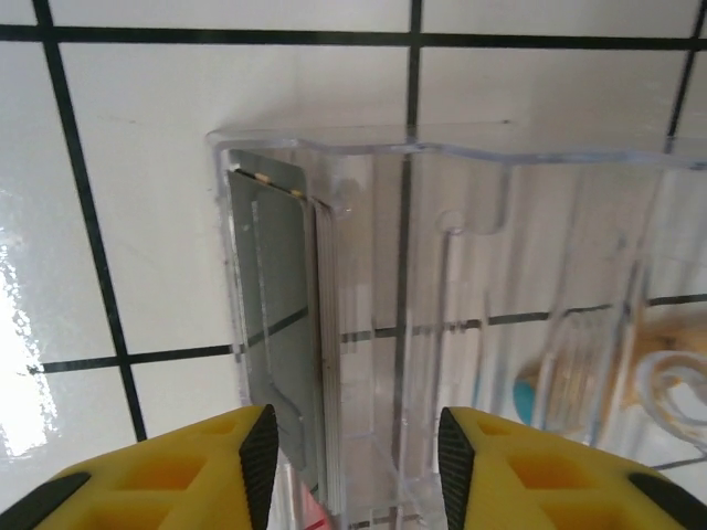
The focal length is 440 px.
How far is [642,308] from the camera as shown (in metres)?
0.19

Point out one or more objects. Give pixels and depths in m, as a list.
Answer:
- grey card [271,320]: 0.123 m

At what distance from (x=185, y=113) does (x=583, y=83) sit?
0.13m

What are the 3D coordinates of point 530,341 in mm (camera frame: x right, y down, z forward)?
(74, 31, 180)

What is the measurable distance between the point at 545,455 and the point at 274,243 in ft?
0.24

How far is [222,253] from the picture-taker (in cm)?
14.3

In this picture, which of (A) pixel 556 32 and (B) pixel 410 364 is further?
(B) pixel 410 364

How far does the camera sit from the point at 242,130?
131 mm

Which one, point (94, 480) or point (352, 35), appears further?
point (352, 35)

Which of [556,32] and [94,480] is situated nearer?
[94,480]

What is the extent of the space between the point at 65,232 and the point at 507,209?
14.6 centimetres

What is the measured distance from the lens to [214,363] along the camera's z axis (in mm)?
157

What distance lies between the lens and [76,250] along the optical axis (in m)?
0.13

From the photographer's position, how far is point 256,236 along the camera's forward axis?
0.12 m

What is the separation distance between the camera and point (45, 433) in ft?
0.51

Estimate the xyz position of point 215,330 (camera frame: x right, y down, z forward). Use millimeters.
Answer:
(-47, 22, 153)

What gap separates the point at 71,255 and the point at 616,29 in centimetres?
18.9

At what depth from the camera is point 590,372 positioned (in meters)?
0.19
